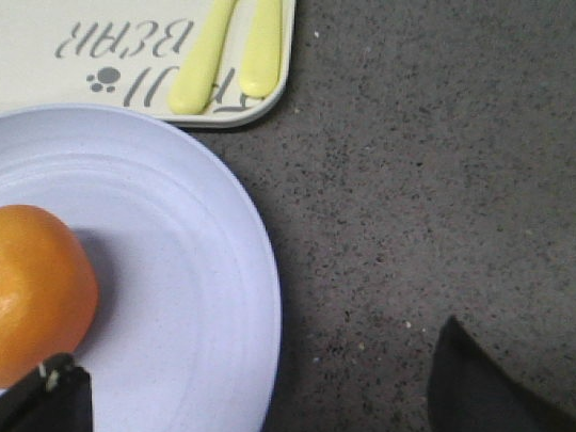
Q: how far do I still have to push forward to be even with the orange
Reply in plain English.
A: Close to 7 centimetres.
Q: How far apart are the jaw tips and the plate at <178, 351>? Reply in plain English.
A: About 12 centimetres straight-line.
Q: Would lining up on the orange mean heading right?
A: no
